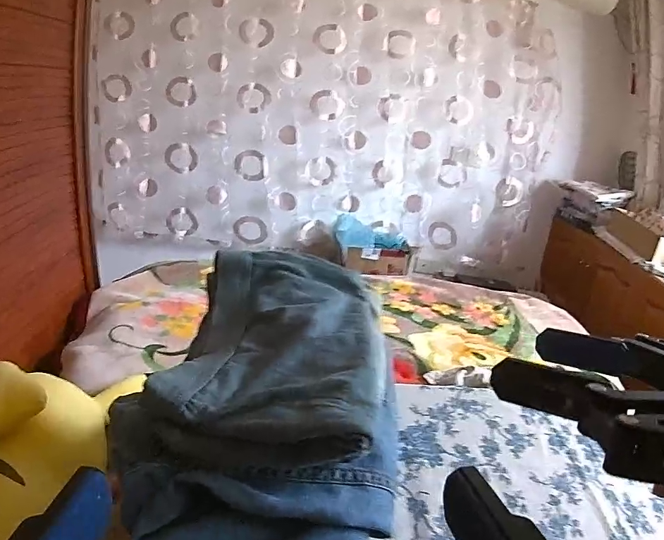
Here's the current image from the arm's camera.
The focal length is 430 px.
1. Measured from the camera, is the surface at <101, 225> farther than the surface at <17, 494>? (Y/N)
Y
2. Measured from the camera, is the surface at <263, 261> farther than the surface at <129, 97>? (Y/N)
N
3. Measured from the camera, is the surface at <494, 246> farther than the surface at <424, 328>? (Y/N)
Y
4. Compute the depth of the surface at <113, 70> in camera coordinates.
1.65 metres
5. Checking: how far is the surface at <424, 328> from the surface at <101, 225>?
1.58 metres
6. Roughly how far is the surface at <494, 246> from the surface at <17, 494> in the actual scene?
2.11 metres
